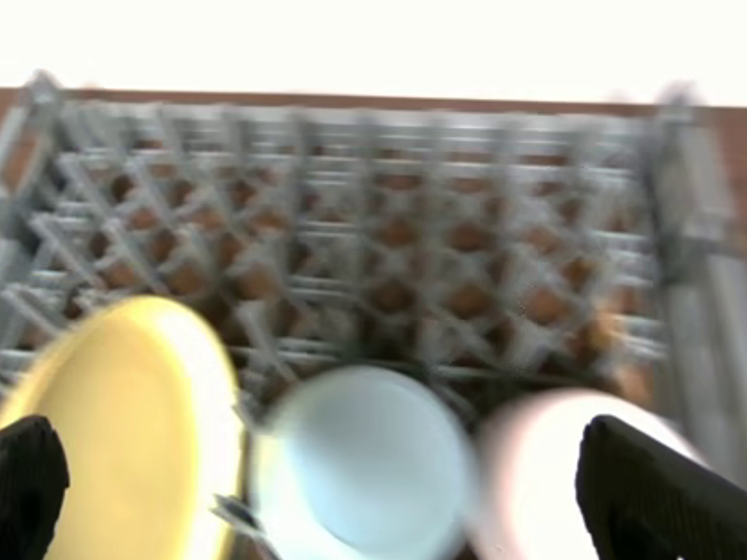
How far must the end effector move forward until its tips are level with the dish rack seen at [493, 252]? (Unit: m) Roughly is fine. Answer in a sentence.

Moving straight along its axis, the tool tip reaches the level of the dish rack seen at [493, 252] after 0.32m.

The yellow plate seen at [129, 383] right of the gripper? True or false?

False.

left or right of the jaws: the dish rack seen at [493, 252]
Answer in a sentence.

Aligning the TCP with the dish rack seen at [493, 252] requires a shift to the right.

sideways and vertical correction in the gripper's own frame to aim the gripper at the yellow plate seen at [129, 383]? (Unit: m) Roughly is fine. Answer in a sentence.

To center the yellow plate seen at [129, 383] on the tool axis, the gripper moves 0.10m left and 0.13m down.

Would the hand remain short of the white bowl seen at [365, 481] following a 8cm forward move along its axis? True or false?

True.

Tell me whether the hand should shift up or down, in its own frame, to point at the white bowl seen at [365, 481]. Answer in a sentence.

To aim directly at the white bowl seen at [365, 481], the end effector must shift, in its own frame, down.

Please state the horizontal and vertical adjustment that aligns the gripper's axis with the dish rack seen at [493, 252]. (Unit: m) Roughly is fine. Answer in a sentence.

In gripper coordinates, pointing the fingers straight at the dish rack seen at [493, 252] calls for a shift of 0.14m right and 0.13m down.

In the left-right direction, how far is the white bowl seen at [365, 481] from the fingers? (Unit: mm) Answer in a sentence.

In the left-right direction, the white bowl seen at [365, 481] is displaced from the claw by 27mm right.

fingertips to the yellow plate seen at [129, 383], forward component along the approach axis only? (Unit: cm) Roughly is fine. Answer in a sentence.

The along-axis distance from the fingertips to the yellow plate seen at [129, 383] works out to 17cm.

